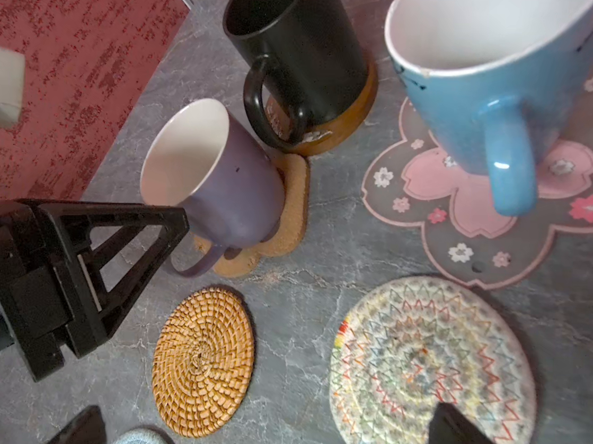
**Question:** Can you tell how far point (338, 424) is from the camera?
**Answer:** 213 millimetres

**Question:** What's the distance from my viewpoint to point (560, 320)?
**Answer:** 191 millimetres

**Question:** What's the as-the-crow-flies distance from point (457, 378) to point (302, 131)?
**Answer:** 194 millimetres

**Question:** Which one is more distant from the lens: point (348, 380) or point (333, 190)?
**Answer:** point (333, 190)

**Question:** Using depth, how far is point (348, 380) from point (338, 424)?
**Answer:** 23 millimetres

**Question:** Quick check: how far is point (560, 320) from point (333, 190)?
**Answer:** 158 millimetres

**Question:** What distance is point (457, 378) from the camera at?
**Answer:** 195 millimetres

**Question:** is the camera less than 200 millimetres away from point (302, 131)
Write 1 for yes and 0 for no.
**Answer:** 0

